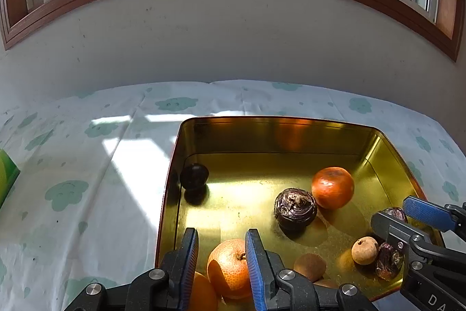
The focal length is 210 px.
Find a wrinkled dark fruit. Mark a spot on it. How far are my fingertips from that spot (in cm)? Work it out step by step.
Where the fingertips would meet: at (220, 234), depth ≈ 13.1 cm
Wrinkled dark fruit: at (296, 209), depth ≈ 16.2 cm
Ahead = object depth − fingertip depth = 16.2 − 13.1 = 3.1 cm
Right of the fingertips ≈ 6.2 cm
Down from the fingertips ≈ -1.0 cm
Distance = √(ahead² + right² + down²) = √(3.1² + 6.2² + (-1.0)²) = 7.0 cm
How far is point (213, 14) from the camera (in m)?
0.362
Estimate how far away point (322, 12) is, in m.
0.330
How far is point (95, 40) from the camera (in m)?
0.387
